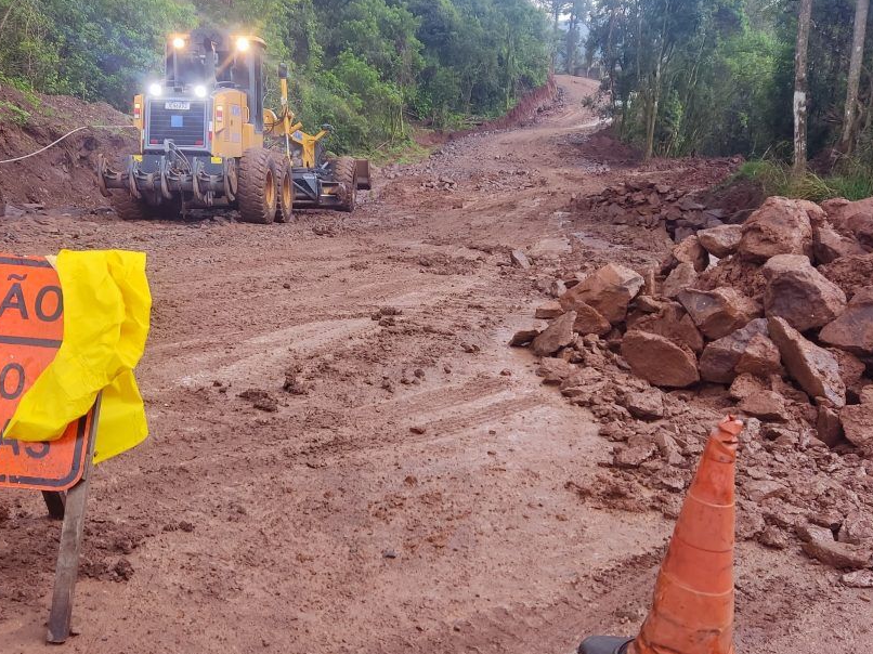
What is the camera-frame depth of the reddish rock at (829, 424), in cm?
469.1
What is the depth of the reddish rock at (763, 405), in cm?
493.8
